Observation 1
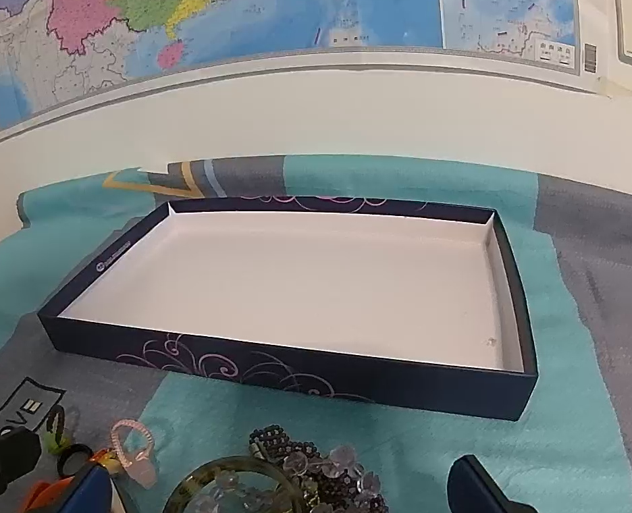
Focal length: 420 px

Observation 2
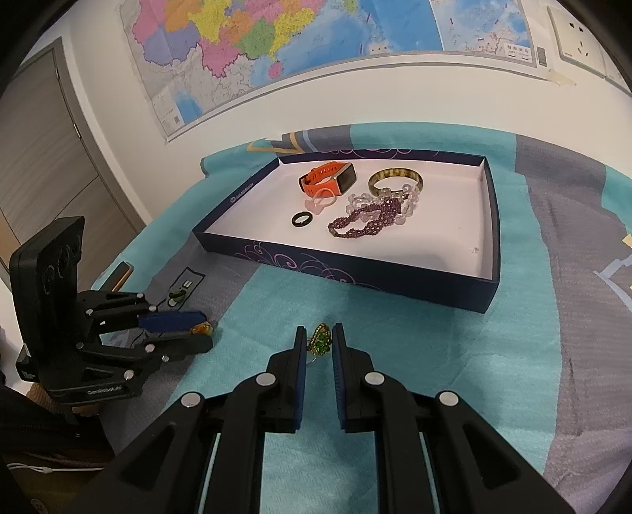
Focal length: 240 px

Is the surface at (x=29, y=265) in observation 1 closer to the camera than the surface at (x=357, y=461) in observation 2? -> No.
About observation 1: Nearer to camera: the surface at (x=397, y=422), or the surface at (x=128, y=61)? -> The surface at (x=397, y=422).
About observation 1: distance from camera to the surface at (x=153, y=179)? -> ~0.464 m.
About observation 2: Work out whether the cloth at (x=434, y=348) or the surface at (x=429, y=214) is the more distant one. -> The surface at (x=429, y=214).
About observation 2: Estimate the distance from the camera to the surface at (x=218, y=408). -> ~0.069 m.
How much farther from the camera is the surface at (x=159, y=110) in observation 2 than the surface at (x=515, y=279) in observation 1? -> 0.261 m.
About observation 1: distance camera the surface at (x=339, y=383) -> ~0.188 m.
